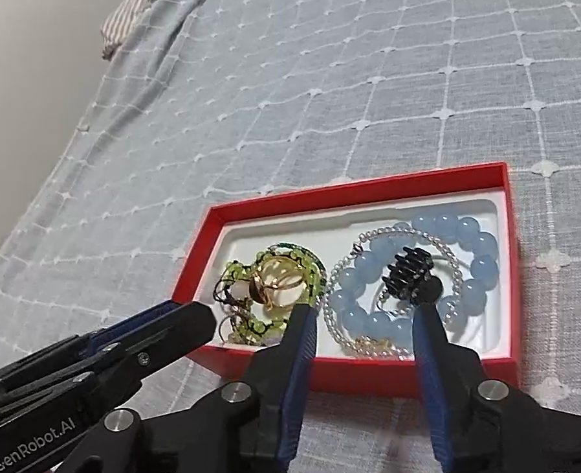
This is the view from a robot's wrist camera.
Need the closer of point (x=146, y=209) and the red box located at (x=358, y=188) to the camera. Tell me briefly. The red box located at (x=358, y=188) is closer to the camera.
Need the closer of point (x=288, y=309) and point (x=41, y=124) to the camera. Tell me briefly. Point (x=288, y=309) is closer to the camera.
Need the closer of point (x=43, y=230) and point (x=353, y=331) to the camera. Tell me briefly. Point (x=353, y=331) is closer to the camera.
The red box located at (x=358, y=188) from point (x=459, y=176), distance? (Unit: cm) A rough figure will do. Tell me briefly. Looks like 5 cm.
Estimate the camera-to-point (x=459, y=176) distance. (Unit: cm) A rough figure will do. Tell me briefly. 17 cm from the camera.
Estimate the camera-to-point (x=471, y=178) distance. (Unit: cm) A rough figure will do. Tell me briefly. Close to 17 cm.
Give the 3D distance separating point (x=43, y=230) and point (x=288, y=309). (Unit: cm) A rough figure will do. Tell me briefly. I get 62 cm.
